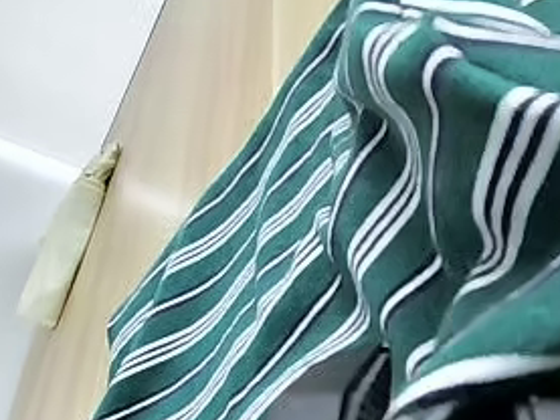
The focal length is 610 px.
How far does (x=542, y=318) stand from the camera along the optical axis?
0.06 metres

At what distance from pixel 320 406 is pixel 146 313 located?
259 mm

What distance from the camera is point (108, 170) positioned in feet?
2.50

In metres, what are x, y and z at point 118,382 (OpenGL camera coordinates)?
(-0.075, -0.083, -0.310)

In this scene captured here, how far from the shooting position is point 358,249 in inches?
4.94

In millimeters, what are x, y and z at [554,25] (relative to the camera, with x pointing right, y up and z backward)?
(58, 40, -127)

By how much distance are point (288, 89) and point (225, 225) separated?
68 millimetres

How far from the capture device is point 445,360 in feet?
0.22

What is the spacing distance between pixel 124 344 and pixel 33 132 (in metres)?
0.77

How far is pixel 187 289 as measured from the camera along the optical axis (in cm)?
29.8

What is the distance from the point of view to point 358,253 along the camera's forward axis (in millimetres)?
125

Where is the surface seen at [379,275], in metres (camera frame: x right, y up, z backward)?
(0.019, -0.012, -0.116)

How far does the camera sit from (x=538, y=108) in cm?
6.8

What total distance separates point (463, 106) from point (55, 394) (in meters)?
0.54

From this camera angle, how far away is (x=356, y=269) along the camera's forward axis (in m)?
0.12

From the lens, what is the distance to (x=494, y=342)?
6.6 centimetres
